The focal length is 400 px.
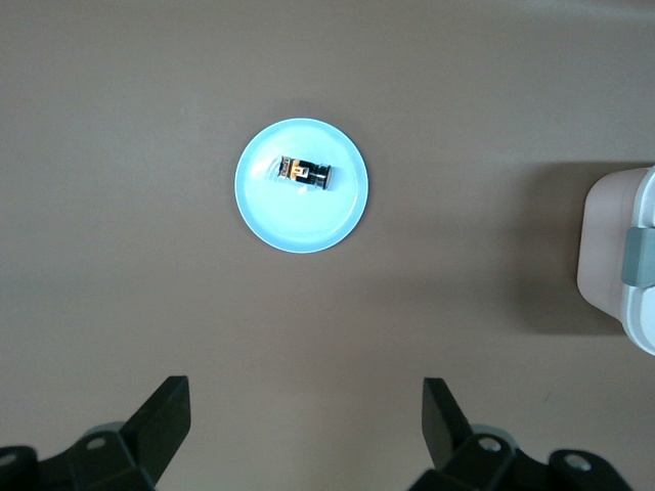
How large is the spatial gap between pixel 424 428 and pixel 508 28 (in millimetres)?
571

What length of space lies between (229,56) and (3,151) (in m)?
0.354

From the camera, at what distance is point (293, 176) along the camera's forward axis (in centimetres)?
53.1

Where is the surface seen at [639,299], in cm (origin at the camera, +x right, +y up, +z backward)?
(34.2, -5.5, -43.6)

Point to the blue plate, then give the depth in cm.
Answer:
[342, 220], 56.8 cm

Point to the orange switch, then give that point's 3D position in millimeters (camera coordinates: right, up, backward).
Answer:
(303, 172), at (-36, 103, -528)

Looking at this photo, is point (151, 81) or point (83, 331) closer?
point (151, 81)

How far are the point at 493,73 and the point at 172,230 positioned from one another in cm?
50.6

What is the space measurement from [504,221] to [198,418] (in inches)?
22.01

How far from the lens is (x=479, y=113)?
55.1 centimetres

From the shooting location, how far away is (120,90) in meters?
0.550

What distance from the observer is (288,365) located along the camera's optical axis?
61.1 centimetres

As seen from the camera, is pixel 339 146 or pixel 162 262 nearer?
pixel 339 146

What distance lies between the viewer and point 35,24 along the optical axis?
53.8 centimetres

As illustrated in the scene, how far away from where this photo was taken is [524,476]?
0.326 ft

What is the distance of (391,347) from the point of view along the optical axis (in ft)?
1.983

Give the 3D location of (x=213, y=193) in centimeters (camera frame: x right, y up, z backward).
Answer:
(-16.9, 8.1, -57.1)

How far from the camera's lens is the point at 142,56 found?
1.781 ft

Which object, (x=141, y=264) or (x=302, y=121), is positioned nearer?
(x=302, y=121)
